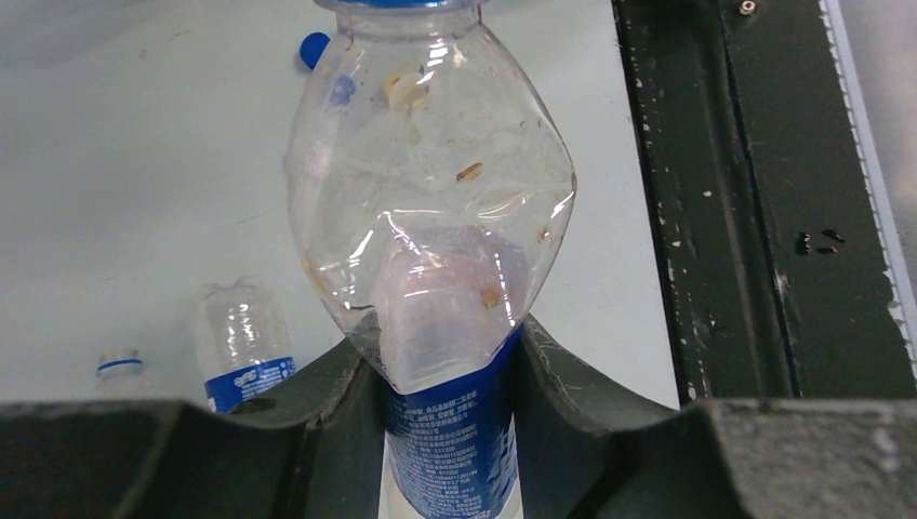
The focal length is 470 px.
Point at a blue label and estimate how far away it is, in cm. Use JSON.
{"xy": [250, 381], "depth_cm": 31.5}
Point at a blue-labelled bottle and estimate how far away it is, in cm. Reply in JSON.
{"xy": [430, 178], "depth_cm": 9.3}
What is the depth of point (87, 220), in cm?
43.9
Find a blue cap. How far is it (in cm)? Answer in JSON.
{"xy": [314, 45], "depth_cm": 38.5}
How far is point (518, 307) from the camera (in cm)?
10.7
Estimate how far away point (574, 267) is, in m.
0.321
